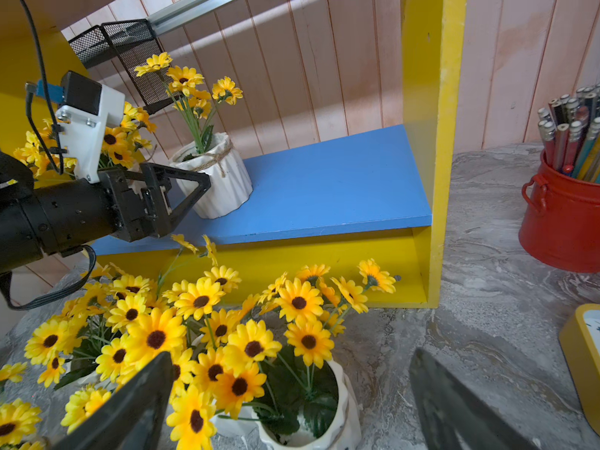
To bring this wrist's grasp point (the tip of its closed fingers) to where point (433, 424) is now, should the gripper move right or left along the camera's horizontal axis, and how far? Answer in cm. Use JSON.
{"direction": "right", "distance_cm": 4.7}

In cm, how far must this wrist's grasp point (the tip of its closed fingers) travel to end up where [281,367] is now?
14.7

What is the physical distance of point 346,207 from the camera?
286 mm

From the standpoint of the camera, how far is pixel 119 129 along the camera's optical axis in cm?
30.5

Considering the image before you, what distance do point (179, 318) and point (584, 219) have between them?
1.323 ft

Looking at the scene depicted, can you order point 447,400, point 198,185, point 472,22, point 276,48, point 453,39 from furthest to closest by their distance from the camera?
point 276,48
point 472,22
point 198,185
point 453,39
point 447,400

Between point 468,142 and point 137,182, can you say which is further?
point 468,142

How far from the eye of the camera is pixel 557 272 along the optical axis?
313 millimetres

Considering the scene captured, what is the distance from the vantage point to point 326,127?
0.571m

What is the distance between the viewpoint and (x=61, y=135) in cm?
22.7

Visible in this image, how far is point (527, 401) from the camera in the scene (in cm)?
24.0

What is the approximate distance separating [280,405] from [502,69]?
1.936 feet

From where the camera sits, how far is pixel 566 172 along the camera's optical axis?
26.2 cm

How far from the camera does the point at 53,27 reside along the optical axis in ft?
1.146

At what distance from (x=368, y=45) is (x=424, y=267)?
0.389 meters

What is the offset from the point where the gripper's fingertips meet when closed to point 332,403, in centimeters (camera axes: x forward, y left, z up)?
(12.1, -3.0, -9.2)

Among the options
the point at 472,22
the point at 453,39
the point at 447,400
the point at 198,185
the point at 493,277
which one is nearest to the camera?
the point at 447,400

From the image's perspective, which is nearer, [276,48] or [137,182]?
[137,182]

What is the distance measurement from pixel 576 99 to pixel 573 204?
0.326 feet

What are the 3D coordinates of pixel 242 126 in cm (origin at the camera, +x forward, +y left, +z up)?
(61.4, 14.3, 22.7)

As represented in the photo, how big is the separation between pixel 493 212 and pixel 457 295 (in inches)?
6.53

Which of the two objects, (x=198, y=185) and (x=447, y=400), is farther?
(x=198, y=185)

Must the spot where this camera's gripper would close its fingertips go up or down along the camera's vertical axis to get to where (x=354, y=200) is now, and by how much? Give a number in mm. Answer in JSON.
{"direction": "up", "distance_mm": 76}

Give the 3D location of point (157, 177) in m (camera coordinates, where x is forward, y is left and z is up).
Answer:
(0.247, 0.143, 0.045)

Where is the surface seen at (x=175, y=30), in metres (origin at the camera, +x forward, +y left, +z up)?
(0.516, 0.262, 0.381)

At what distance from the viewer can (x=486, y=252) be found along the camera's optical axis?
0.357 m

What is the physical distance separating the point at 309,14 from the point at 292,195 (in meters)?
0.345
